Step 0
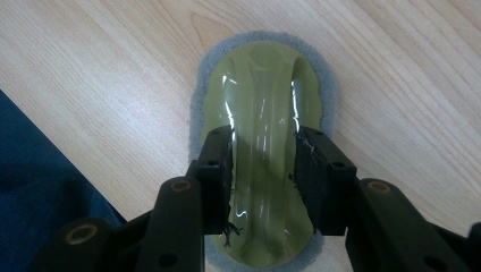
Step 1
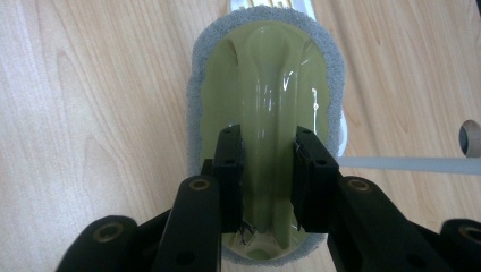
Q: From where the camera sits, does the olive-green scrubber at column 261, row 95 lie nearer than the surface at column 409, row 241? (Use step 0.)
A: No
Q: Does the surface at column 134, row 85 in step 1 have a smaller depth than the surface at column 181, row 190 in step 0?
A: No
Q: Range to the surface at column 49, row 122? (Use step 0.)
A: 16.3 cm
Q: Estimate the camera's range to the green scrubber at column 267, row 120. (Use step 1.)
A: 9.0 cm
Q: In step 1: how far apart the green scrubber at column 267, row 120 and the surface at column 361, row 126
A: 18.8 cm
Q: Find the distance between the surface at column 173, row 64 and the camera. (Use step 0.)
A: 15.7 cm
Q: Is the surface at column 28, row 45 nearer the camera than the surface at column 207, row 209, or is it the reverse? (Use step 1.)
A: The surface at column 207, row 209
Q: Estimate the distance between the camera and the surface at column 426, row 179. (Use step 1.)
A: 27.0 cm
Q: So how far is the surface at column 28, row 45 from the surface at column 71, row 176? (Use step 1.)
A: 8.7 cm
